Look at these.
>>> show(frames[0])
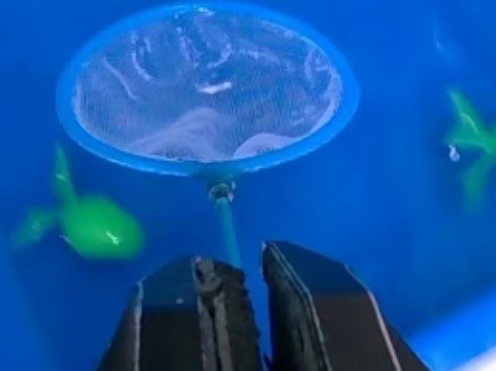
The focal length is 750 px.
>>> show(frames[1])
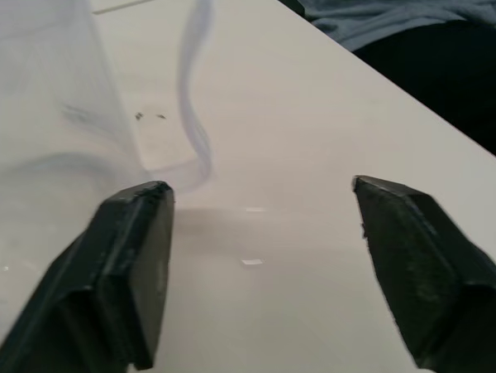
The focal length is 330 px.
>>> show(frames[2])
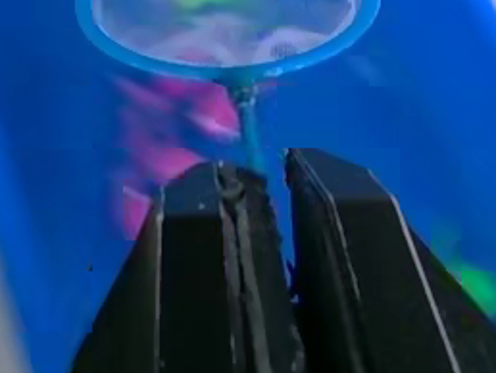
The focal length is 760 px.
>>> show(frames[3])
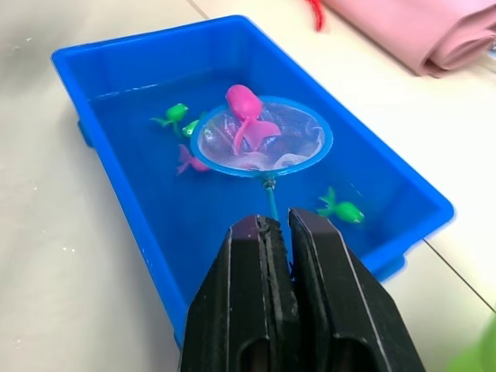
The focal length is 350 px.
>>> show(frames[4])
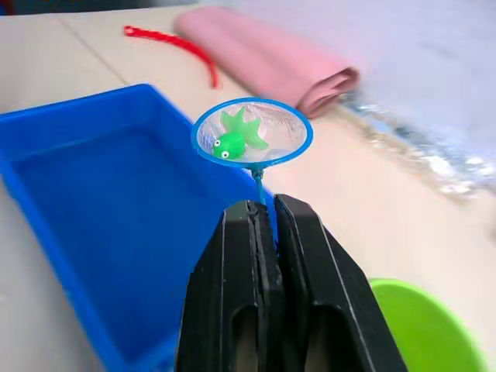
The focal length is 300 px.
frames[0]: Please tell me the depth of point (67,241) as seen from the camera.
~0.210 m
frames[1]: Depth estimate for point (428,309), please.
~0.063 m
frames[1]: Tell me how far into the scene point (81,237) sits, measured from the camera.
~0.066 m
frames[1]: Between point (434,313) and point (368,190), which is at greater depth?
Point (368,190)
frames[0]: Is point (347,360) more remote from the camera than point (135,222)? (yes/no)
No
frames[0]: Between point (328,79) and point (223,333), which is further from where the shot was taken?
Point (328,79)
